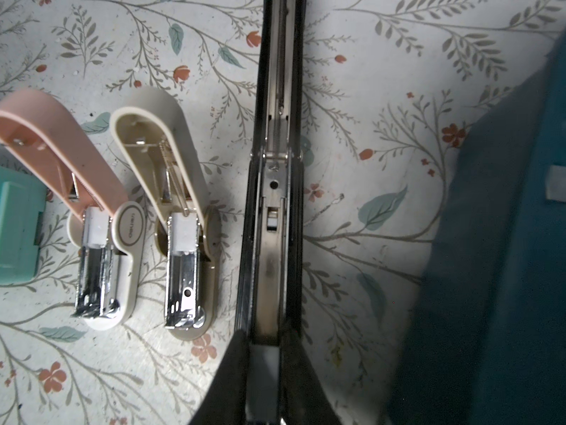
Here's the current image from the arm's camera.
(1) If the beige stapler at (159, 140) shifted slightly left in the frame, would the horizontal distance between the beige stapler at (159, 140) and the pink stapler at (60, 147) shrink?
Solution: yes
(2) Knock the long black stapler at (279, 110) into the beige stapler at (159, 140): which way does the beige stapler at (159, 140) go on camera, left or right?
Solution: left
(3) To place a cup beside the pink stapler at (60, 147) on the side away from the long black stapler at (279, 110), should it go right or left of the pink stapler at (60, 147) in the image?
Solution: left
